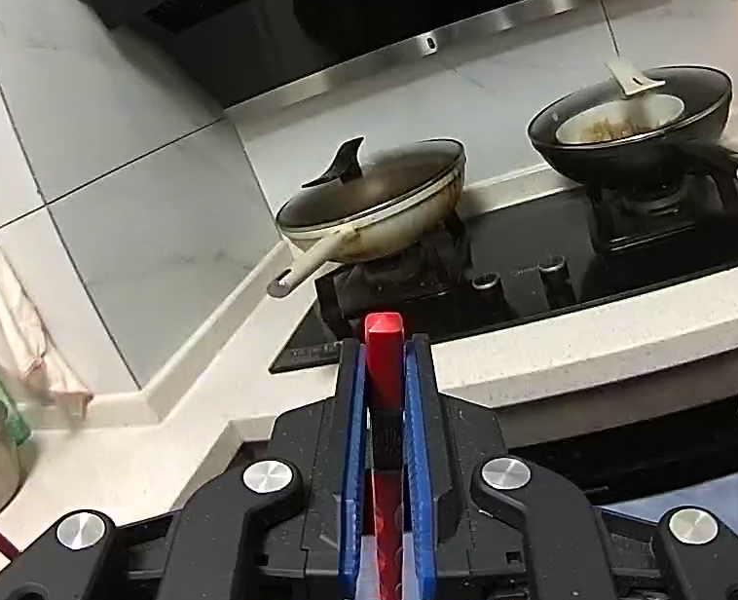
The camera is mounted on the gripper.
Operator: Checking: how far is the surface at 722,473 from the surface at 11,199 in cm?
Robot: Around 104.3 cm.
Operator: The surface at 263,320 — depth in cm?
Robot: Around 107.1 cm.
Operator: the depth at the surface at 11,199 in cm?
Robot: Around 74.6 cm.
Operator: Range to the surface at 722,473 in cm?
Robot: Around 67.7 cm.
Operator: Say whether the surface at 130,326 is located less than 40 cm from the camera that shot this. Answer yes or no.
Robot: No.
